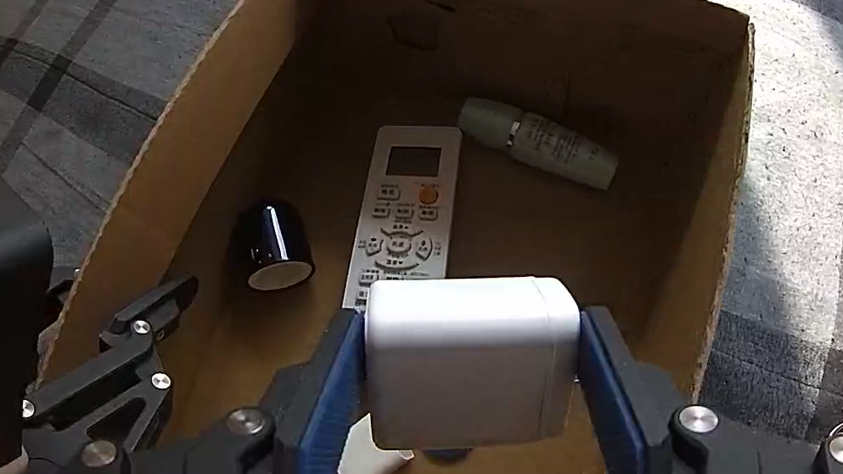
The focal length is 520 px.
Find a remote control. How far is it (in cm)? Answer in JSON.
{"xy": [408, 221], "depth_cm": 25.2}
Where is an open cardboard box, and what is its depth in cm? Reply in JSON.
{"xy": [725, 191], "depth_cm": 16.3}
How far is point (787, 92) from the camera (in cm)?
29.1
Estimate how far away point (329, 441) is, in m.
0.080
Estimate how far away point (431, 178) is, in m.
0.265
